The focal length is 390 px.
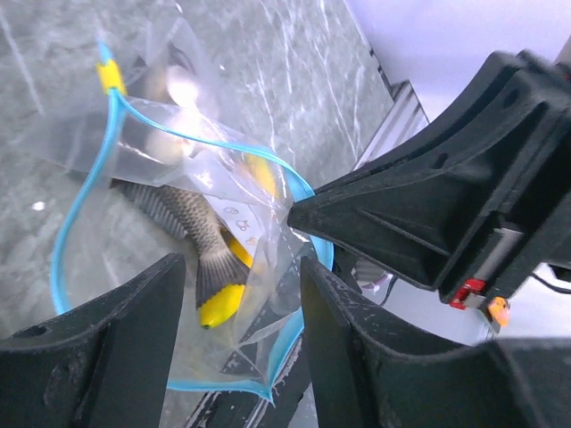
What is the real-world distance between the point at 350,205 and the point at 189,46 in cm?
26.9

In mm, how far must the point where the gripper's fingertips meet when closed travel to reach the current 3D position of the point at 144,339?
59

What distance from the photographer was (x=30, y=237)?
0.869 ft

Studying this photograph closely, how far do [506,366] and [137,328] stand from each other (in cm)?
7.7

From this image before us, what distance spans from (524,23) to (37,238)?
2.005 feet

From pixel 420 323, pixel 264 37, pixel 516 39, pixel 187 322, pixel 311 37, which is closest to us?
pixel 187 322

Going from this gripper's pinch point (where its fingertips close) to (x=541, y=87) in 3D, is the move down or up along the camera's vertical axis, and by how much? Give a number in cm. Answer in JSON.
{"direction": "up", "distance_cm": 6.1}

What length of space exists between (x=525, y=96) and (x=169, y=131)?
0.14 metres

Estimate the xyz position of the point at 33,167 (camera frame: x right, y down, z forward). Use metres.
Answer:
(-0.186, -0.035, 0.269)

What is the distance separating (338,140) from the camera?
1.710 ft

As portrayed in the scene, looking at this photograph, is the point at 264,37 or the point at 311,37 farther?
the point at 311,37

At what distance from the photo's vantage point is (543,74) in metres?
0.15

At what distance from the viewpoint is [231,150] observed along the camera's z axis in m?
0.19

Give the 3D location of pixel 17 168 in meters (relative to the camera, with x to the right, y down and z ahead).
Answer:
(-0.193, -0.033, 0.261)

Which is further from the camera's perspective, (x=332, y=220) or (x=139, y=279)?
(x=332, y=220)

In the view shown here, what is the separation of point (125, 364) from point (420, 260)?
15.3cm

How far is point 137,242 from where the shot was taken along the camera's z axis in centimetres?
32.2

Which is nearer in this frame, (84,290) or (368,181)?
(368,181)

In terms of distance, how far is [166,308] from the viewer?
0.11 metres

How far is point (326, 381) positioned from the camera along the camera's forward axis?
8.7 cm

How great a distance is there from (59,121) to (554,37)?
58.6 centimetres

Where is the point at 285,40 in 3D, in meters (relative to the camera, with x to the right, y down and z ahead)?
(0.000, -0.208, 0.463)

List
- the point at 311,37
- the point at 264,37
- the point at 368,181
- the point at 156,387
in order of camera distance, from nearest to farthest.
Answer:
the point at 156,387 → the point at 368,181 → the point at 264,37 → the point at 311,37

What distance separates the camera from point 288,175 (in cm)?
19.6

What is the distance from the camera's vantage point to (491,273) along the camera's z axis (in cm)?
17.1

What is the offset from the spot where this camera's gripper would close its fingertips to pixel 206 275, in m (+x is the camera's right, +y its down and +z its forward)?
(-0.050, 0.033, 0.174)

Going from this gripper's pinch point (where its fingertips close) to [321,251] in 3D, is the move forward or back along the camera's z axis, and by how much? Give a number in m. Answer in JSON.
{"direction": "forward", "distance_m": 0.069}
